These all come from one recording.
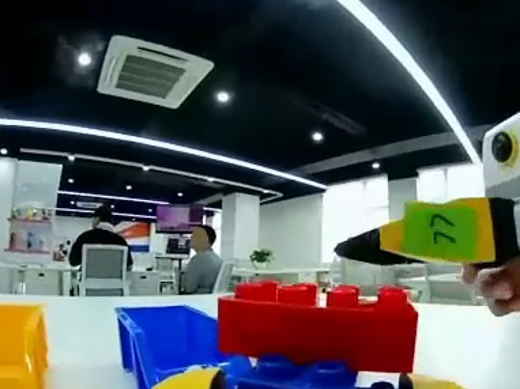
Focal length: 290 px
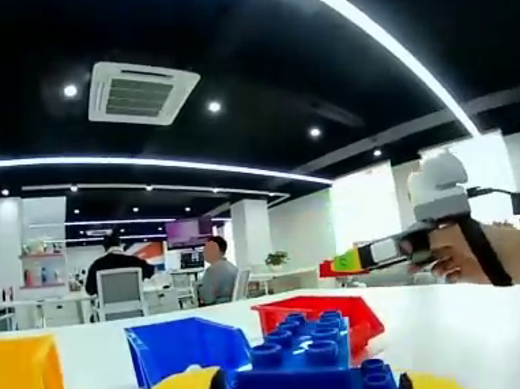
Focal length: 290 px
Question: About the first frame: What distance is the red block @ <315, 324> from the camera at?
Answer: Its depth is about 0.09 m.

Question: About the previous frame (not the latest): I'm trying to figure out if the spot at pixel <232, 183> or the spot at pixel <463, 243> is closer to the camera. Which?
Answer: The spot at pixel <463, 243> is closest.

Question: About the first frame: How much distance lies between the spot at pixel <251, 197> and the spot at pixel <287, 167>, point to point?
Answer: It's about 1.35 m.

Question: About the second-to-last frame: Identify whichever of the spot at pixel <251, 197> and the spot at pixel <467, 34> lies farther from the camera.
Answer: The spot at pixel <251, 197> is further.

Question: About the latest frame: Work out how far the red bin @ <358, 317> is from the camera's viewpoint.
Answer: Its depth is about 0.38 m.

